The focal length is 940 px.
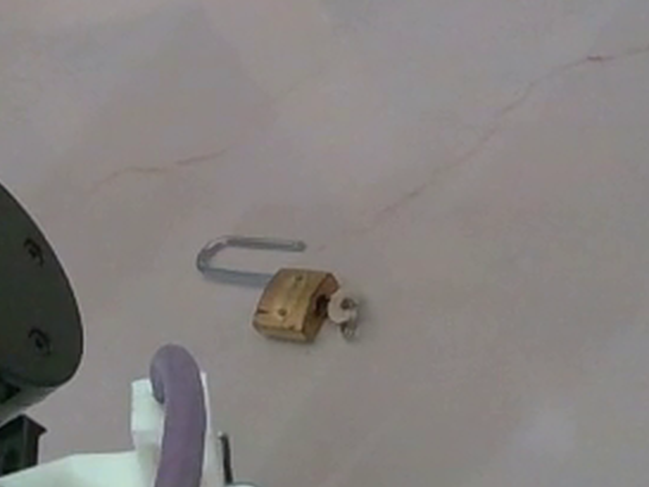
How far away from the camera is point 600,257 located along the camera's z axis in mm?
343

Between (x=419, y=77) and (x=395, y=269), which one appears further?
(x=419, y=77)

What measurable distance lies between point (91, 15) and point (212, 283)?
307 mm

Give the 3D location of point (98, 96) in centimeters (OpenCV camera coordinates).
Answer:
(-14.1, -9.2, 57.6)

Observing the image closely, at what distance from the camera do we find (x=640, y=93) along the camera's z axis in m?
0.381

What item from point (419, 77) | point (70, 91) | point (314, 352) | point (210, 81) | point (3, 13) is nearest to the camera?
point (314, 352)

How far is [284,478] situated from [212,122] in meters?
0.224

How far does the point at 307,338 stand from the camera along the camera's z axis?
1.233 ft

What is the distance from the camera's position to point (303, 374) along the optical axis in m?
0.371

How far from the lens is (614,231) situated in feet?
1.139

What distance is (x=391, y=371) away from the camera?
1.158 feet

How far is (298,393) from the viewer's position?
1.201 ft

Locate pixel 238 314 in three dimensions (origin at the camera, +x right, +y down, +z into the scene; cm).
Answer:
(-3.8, 3.1, 40.5)

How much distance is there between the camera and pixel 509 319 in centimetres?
34.4

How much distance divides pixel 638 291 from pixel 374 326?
0.099m

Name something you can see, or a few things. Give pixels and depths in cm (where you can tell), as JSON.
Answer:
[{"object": "small key", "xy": [343, 310], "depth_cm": 37.5}, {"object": "purple cable", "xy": [172, 454]}, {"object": "brass padlock", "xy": [288, 305], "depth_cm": 37.9}]

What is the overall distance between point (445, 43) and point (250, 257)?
14.1 cm

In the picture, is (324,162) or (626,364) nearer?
(626,364)
